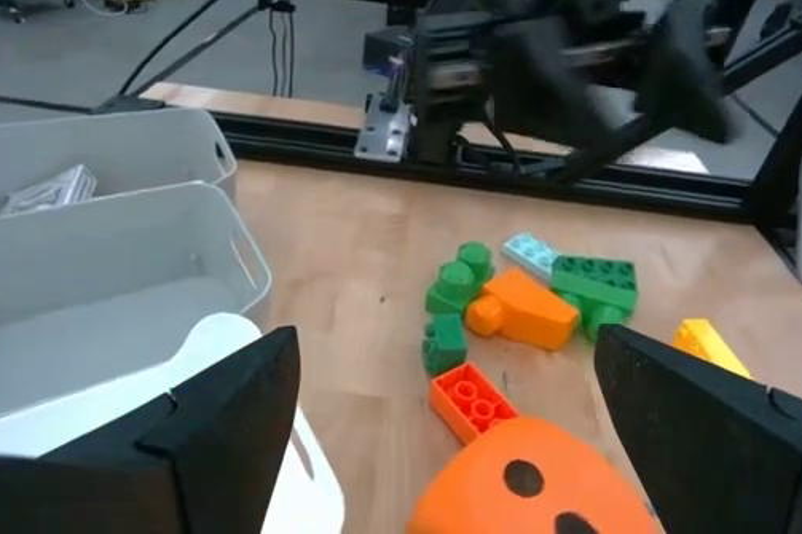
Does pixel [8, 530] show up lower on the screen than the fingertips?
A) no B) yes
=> B
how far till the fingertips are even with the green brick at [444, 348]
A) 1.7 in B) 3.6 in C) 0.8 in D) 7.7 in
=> D
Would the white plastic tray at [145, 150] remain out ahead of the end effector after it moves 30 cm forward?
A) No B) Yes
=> B
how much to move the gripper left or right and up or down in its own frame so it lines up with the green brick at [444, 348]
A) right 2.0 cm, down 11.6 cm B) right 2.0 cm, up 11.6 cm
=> A
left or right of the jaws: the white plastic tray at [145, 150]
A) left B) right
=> A
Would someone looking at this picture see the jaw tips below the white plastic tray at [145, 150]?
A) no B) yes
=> B
